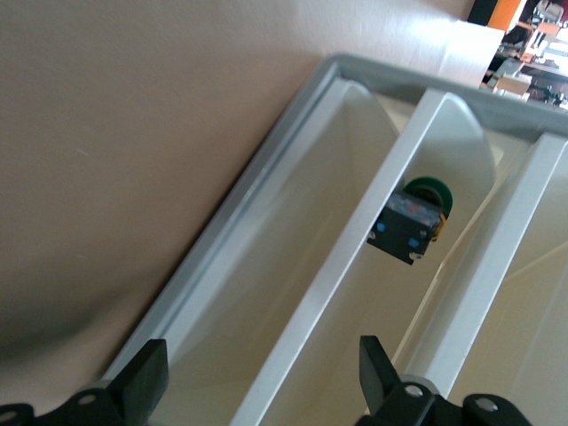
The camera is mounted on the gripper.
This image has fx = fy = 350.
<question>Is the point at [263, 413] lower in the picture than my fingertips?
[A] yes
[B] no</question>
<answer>A</answer>
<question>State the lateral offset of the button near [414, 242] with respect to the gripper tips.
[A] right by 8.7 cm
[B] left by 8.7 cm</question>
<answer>A</answer>
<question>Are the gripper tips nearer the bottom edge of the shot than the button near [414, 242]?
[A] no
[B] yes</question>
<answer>B</answer>
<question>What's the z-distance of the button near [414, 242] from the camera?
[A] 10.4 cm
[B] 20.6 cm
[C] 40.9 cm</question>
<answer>B</answer>
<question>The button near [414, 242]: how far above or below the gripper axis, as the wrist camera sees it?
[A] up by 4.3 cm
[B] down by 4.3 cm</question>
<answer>A</answer>
